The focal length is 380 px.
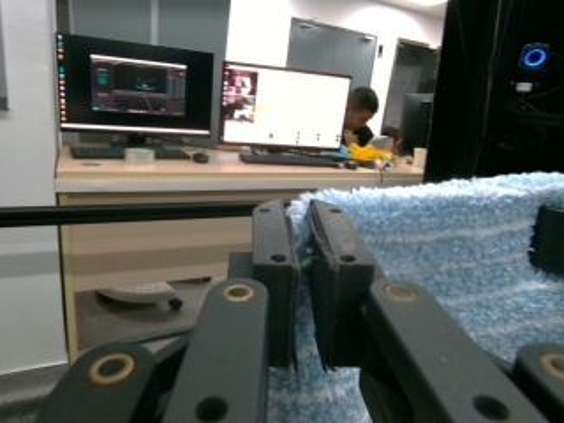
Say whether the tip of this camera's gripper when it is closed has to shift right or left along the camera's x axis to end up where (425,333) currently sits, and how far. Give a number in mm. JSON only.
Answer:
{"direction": "right", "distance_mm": 19}

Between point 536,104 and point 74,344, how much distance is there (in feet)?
5.840

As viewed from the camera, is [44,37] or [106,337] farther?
[106,337]

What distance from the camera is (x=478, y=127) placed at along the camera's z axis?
4.515ft

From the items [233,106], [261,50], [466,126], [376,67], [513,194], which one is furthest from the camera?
[376,67]

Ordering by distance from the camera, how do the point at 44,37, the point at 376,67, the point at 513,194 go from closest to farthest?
the point at 513,194, the point at 44,37, the point at 376,67

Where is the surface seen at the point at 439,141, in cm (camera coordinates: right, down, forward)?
(55.8, -24.8, 139.3)

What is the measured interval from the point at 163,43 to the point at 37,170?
0.914m

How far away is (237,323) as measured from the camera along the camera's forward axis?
6.2 centimetres

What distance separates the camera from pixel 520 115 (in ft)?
4.482

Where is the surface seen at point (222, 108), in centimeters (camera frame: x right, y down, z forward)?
(-25.8, -44.7, 164.1)

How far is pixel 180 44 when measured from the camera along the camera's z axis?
67.30 inches

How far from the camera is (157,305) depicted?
1.754 m

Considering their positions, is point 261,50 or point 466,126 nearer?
point 466,126

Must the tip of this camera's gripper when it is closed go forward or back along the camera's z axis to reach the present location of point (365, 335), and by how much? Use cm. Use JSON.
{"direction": "back", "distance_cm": 3.5}

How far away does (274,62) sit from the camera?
464.5cm

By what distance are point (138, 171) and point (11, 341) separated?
0.661 meters

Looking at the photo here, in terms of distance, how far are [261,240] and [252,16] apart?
4835 mm

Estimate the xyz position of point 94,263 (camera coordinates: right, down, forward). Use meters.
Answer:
(-0.625, 0.173, 1.227)

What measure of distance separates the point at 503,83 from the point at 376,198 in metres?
1.506

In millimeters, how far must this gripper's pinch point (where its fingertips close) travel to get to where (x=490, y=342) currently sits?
92

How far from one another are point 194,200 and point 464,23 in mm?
1058

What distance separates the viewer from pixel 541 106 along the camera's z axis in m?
1.357

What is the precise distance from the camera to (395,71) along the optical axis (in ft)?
18.491

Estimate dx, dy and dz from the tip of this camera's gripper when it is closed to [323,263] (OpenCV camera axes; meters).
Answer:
(0.006, 0.005, -0.026)

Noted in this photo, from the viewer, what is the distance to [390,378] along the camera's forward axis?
0.230ft

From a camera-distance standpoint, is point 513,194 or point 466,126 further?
point 466,126
